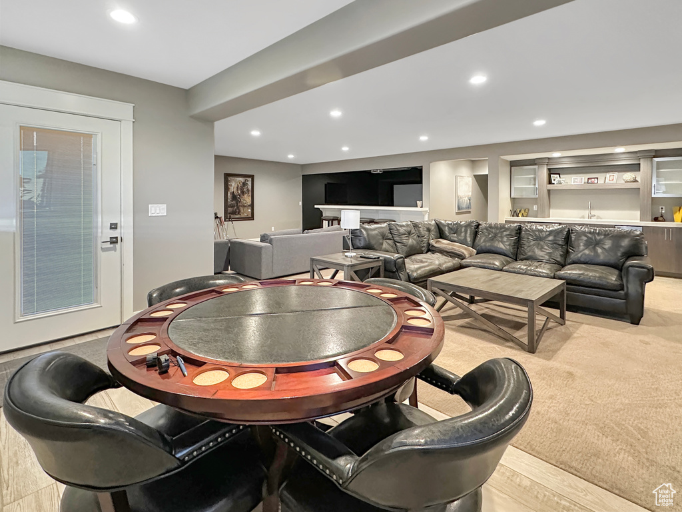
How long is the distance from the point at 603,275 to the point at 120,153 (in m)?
4.93

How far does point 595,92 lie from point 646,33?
53.4 inches

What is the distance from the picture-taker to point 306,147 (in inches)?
303

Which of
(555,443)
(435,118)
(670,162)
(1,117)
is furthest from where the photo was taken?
(670,162)

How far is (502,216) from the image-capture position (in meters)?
7.30

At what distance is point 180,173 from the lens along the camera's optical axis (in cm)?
373

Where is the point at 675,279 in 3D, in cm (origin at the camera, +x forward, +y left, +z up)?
(568, -529, -37)

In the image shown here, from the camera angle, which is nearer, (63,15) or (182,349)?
(182,349)

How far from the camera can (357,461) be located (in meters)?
0.80

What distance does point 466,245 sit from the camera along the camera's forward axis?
5.43 meters

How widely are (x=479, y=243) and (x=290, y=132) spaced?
11.7ft

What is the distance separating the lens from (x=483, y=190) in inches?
401

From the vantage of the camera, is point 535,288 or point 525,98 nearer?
point 535,288

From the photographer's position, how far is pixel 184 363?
3.49 ft

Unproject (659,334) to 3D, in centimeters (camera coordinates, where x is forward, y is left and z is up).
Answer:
(329, -292, -72)

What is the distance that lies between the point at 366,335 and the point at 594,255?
4140 millimetres

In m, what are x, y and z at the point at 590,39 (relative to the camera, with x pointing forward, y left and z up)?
(2.61, -1.82, 1.57)

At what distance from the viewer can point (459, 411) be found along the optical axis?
2125mm

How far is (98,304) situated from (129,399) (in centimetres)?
151

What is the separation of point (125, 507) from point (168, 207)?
326 cm

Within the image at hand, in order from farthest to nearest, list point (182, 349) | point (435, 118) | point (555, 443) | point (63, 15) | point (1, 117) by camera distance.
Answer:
point (435, 118)
point (1, 117)
point (63, 15)
point (555, 443)
point (182, 349)

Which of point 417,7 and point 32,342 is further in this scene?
point 32,342

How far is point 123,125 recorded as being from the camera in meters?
3.29
